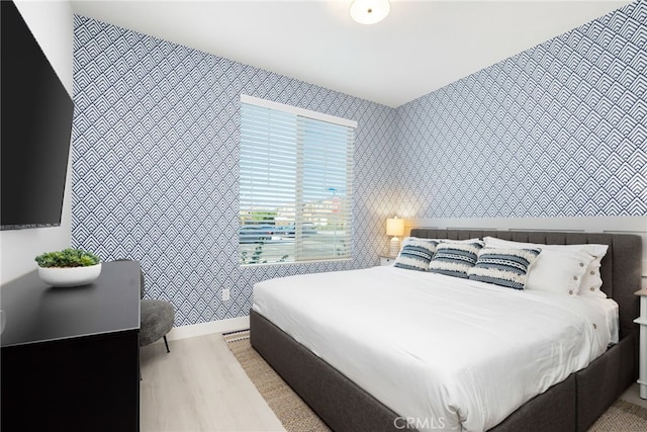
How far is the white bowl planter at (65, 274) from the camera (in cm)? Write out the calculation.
Opposite edges: (39, 276), (100, 273)
Actual span ≈ 28.0 cm
Apparent span = √((100 − 39)² + (276 − 273)²) = 61 px
Focal length ≈ 310 px
Depth = focal length × actual span / apparent span = 310 × 28.0 / 61 = 142.3 cm
